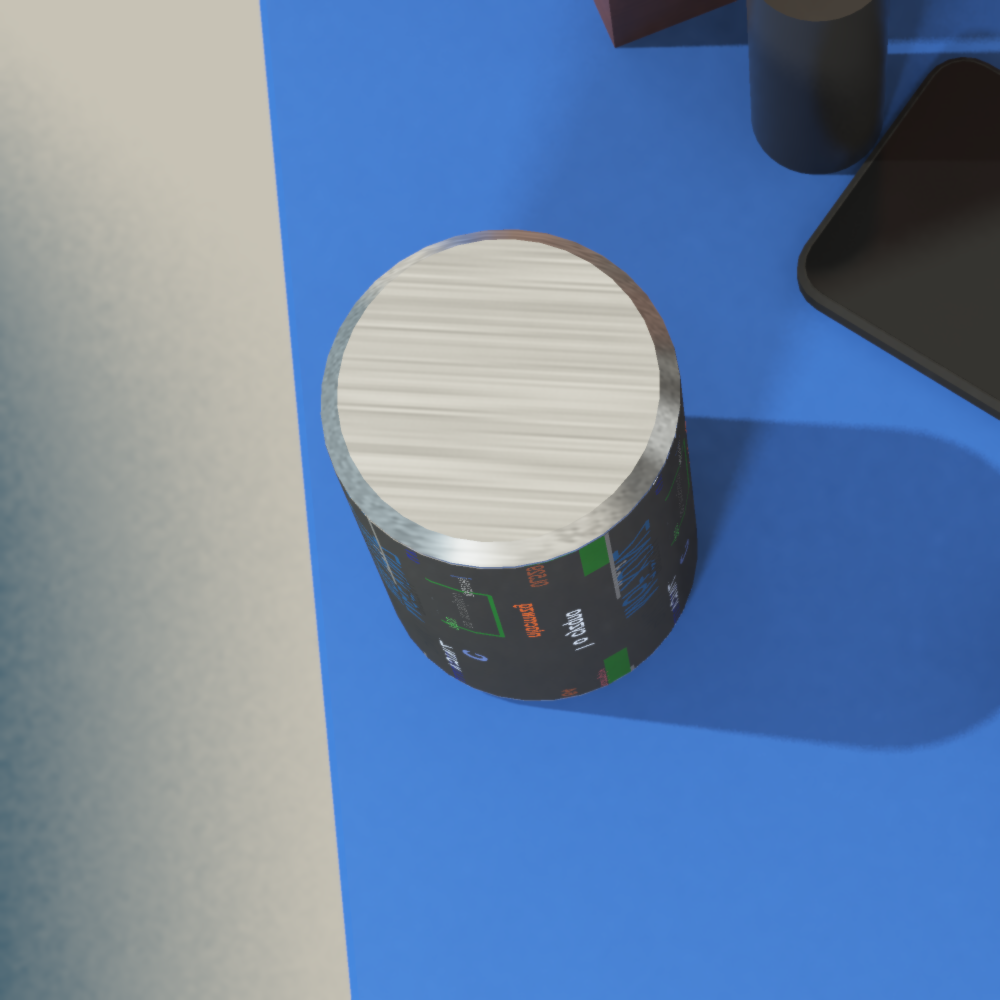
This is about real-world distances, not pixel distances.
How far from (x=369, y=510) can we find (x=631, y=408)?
5.7cm

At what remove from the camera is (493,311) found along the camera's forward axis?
632mm

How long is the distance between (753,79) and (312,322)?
12.2 cm

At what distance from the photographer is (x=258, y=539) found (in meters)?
1.382

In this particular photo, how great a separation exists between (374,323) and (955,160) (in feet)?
0.593

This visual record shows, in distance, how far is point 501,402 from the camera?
626mm

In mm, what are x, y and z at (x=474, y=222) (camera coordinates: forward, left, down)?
(760, 6, -68)

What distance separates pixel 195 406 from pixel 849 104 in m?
0.720

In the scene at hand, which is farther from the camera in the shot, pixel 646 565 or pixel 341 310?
pixel 341 310

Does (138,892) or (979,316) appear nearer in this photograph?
(979,316)

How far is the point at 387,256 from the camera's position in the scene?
29.89 inches

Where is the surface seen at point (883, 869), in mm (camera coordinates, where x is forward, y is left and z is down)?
(698, -87, 84)

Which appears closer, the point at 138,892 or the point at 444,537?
the point at 444,537

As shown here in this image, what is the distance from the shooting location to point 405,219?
762 millimetres

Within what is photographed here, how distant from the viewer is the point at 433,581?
638 mm

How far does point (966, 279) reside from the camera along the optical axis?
0.734 metres

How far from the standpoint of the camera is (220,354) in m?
1.413
